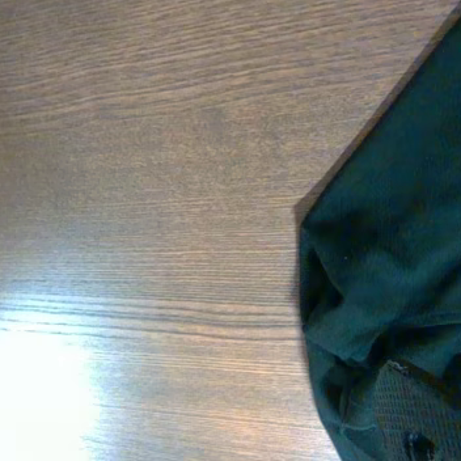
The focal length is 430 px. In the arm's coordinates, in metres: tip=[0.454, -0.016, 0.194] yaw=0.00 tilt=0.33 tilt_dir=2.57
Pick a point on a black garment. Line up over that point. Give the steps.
Black garment: pixel (452, 232)
Going straight down, the gripper lands at: (266, 205)
Error right in the picture ≈ 0.108 m
Error up in the picture ≈ -0.007 m
Picture right, in the arm's axes = (cos(yaw), sin(yaw)) = (cos(0.00), sin(0.00)) = (1.000, 0.000)
Picture up, in the arm's axes = (-sin(yaw), cos(yaw)) = (0.000, 1.000)
Move = error right · picture right + error up · picture up = 0.108 · (1.000, 0.000) + (-0.007) · (0.000, 1.000) = (0.108, -0.007) m
Target = tip + move = (0.454, -0.016) + (0.108, -0.007) = (0.562, -0.023) m
Distance to move = √(0.108² + (-0.007)²) = 0.108 m
Already lined up (within 0.02 m)? 0.108 ≥ 0.02, so no
